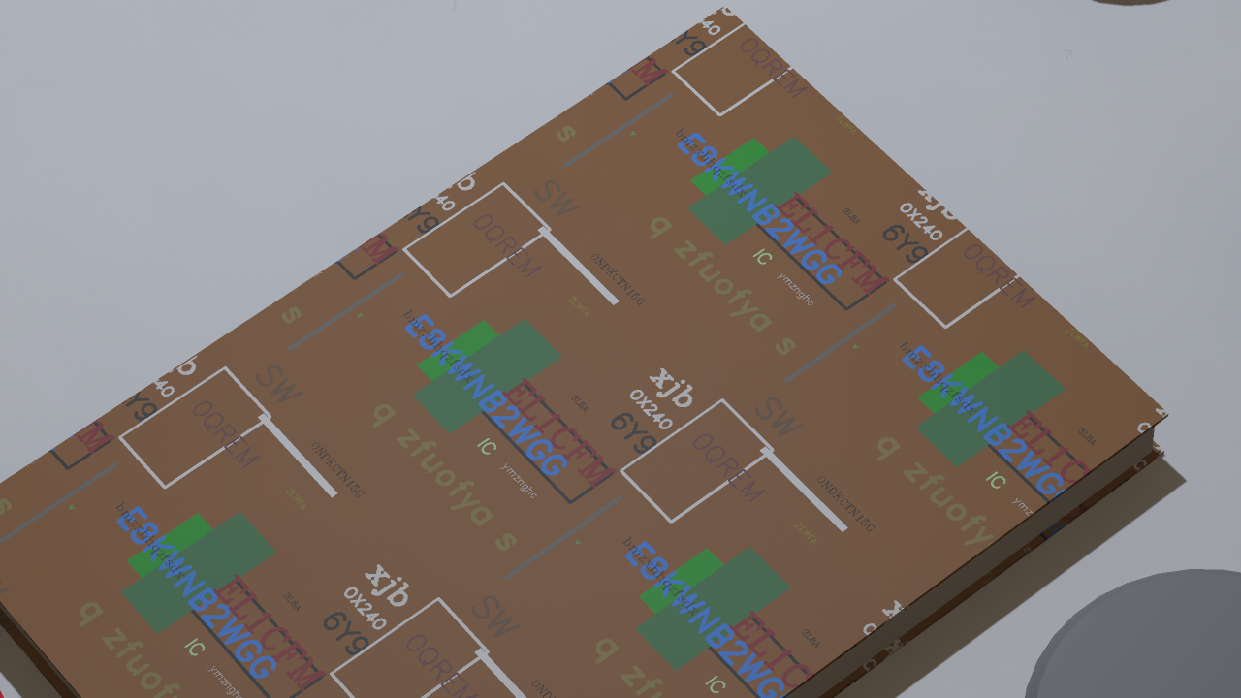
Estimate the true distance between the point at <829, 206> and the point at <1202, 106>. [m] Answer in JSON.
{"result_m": 0.089}
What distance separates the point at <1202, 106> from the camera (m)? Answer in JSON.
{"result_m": 0.869}
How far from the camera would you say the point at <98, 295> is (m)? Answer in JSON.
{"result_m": 0.854}
